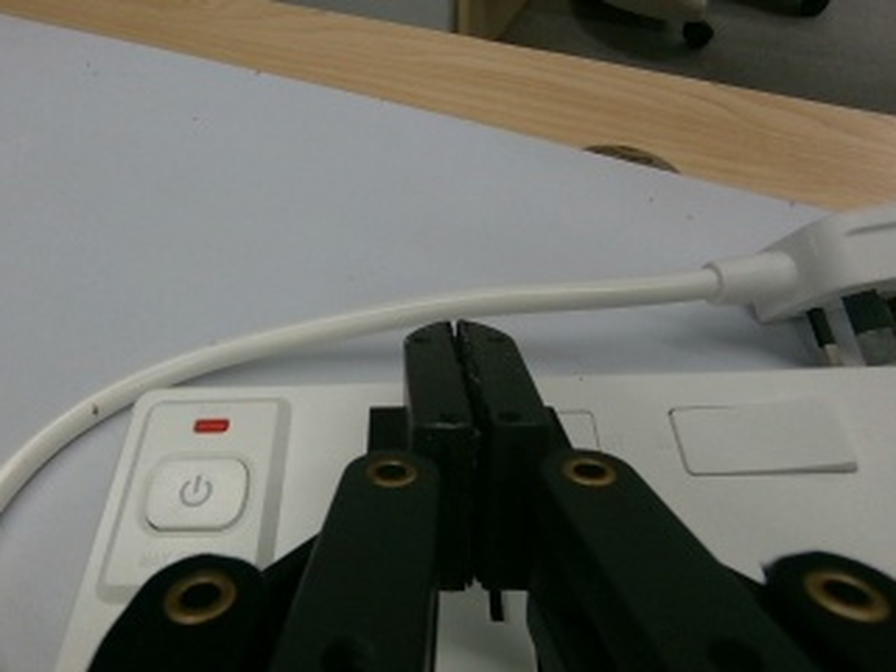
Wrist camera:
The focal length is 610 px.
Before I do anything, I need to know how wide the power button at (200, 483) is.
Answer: 1.7cm.
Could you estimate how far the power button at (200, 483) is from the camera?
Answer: 11.0cm.
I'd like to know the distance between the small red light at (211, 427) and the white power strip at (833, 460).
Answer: 11.3cm.
